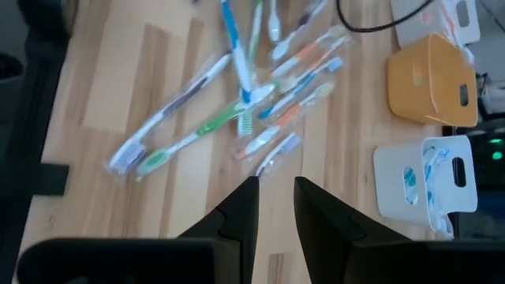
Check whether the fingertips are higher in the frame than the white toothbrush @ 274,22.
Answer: no
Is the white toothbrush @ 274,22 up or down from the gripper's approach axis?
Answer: up
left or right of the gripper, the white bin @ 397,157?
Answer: right
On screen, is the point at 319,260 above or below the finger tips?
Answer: below
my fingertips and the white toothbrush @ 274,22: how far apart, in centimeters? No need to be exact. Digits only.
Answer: 27
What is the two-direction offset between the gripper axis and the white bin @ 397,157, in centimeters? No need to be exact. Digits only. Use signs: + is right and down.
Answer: 22, 11
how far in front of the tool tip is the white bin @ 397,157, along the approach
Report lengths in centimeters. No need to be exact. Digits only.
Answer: 27
